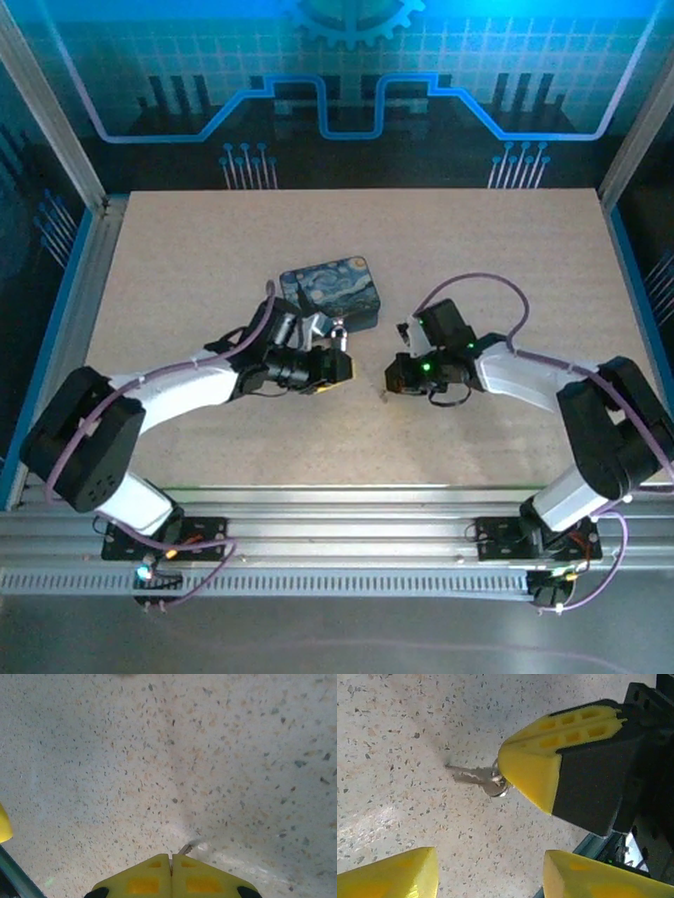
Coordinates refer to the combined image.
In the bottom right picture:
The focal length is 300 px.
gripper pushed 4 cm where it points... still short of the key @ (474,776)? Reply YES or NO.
YES.
